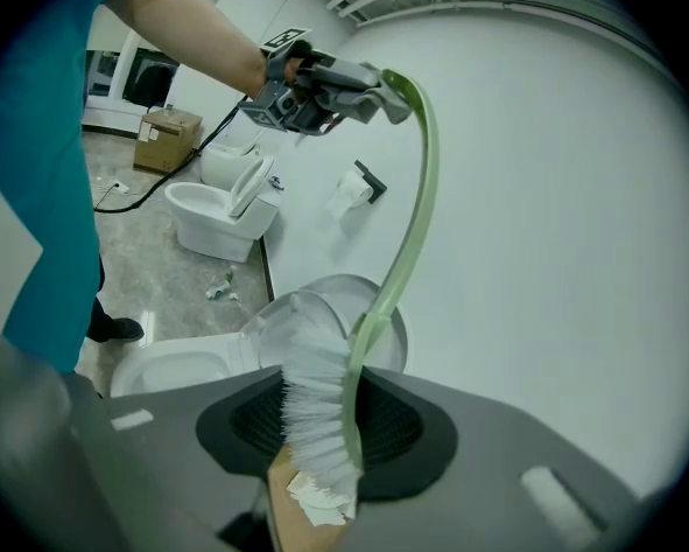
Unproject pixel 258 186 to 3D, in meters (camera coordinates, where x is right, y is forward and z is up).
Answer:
(-0.506, 0.904, 0.541)

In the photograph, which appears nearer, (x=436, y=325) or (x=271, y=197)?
(x=436, y=325)

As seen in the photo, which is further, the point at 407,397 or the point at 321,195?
the point at 321,195

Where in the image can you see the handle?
(416, 207)

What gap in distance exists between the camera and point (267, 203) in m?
0.99

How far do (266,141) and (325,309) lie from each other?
213.4cm

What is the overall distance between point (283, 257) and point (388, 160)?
88.2 centimetres

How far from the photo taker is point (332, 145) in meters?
1.00

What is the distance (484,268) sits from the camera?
0.43 m

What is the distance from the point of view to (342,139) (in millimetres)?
944

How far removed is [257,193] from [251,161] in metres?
0.96

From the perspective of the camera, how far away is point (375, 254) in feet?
2.35

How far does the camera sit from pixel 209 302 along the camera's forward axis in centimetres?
90.9

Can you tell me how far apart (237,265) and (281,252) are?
38.4 centimetres

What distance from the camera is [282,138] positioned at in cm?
158.8

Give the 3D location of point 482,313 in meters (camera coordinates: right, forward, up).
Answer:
(0.380, 0.417, -0.101)

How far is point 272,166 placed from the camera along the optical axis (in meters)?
0.91

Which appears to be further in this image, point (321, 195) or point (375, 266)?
point (321, 195)
